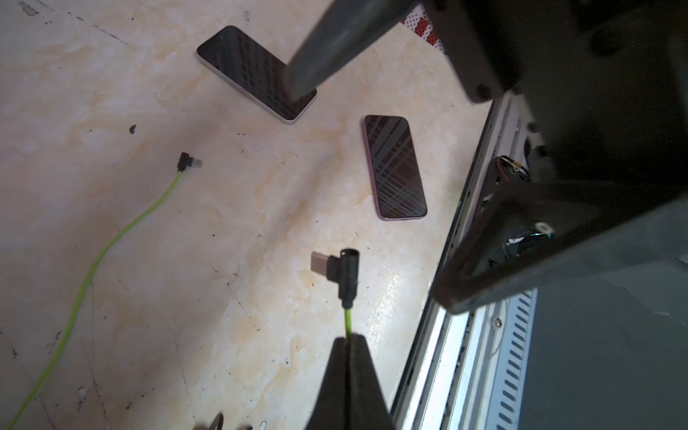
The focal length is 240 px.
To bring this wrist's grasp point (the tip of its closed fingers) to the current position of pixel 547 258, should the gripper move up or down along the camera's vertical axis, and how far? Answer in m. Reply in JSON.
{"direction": "up", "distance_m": 0.036}

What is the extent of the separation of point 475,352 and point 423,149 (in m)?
0.259

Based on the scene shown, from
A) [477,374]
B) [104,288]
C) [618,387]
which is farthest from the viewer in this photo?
[618,387]

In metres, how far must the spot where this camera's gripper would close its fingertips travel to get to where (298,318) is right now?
0.167

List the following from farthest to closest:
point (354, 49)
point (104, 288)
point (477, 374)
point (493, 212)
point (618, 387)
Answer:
point (618, 387)
point (477, 374)
point (104, 288)
point (493, 212)
point (354, 49)

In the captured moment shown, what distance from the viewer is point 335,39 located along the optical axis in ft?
0.219

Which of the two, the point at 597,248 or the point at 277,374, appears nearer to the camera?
the point at 597,248

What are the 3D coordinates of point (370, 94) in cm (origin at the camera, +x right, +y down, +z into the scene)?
(3.5, -17.1, 37.4)

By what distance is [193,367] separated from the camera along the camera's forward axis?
0.212 meters

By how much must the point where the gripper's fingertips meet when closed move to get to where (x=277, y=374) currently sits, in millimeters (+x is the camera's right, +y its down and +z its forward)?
(-66, 92, 131)

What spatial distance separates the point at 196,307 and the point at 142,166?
5.96 inches

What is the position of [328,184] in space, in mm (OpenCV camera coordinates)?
(-24, -33, 304)

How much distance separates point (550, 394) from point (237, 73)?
53.7cm

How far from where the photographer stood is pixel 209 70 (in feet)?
1.021

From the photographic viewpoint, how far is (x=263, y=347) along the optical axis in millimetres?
230

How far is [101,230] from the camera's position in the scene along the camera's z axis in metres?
0.226

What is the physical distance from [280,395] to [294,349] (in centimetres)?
3.6

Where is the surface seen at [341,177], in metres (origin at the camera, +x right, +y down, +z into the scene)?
(-0.008, -0.042, 0.312)

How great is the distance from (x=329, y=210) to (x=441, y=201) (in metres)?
0.162

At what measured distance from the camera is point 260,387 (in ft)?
0.721

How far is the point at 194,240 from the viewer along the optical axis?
0.801ft

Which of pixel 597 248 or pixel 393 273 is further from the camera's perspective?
pixel 393 273

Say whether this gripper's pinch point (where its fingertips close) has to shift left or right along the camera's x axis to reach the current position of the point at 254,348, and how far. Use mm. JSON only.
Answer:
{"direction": "left", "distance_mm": 88}

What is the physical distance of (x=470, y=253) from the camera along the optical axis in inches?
4.06

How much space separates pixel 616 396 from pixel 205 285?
51.5 centimetres

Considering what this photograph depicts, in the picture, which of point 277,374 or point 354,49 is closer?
point 354,49

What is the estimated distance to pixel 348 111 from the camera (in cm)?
35.1
